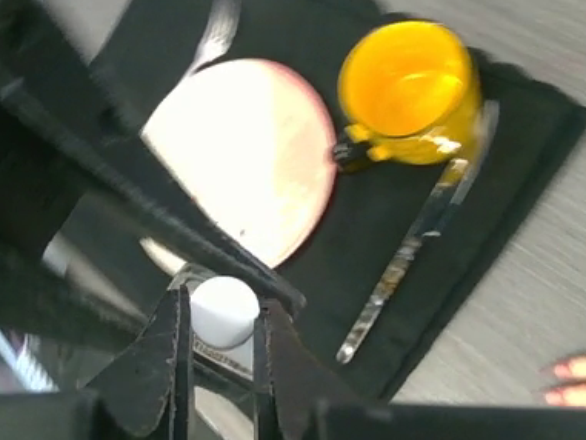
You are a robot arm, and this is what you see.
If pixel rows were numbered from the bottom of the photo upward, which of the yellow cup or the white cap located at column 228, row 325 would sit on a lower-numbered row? the white cap
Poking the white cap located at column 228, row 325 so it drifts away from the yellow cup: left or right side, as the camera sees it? right
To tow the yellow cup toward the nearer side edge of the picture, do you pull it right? yes
